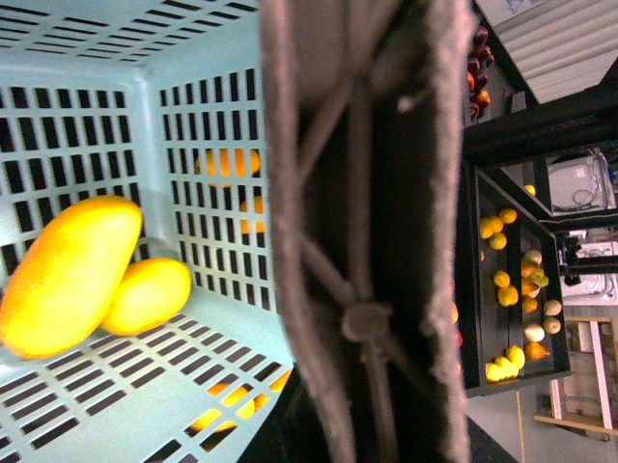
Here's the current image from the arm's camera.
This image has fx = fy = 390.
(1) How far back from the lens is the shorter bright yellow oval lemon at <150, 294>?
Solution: 28.2 centimeters
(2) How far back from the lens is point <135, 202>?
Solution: 31.0 centimeters
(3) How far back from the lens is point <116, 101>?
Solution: 29.2 centimeters
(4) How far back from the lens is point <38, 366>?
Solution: 24.6 centimeters
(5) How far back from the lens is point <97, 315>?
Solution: 24.1 centimeters
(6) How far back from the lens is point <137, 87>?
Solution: 29.8 centimeters
